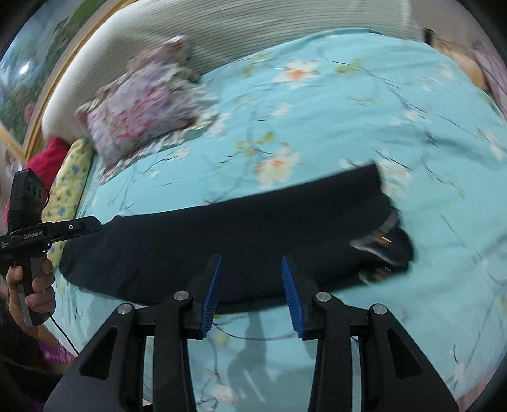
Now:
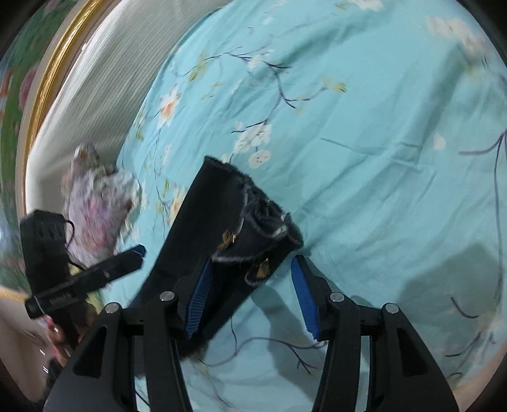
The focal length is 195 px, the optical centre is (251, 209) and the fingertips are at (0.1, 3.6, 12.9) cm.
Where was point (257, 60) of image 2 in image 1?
[416, 117]
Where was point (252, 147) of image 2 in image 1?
[392, 178]
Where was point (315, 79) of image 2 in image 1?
[448, 171]
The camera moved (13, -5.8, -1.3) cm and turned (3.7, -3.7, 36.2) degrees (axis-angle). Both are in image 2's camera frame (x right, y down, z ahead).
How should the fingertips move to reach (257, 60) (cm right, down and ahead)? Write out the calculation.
Match in image 1: (416, 117)
Lens distortion: too large to triangulate
Depth: about 21.4 cm
Right of the camera: about 0.9 cm
Down from the camera: about -20.8 cm
From the fingertips = (right, down, depth) - fingertips = (0.9, -20.8, 21.4) - (0.1, 3.6, 12.9) = (0.8, -24.4, 8.5) cm
Is that point where the fingertips would close? no
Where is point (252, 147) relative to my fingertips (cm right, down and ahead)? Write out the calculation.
Match in image 1: (392, 178)
Lens distortion: too large to triangulate
Depth: about 19.6 cm
Right of the camera: about 0.1 cm
Down from the camera: about -6.4 cm
From the fingertips = (right, down, depth) - fingertips = (0.1, -6.4, 19.6) - (0.1, 3.6, 12.9) = (0.0, -10.0, 6.7) cm
Is that point where the fingertips would close? no
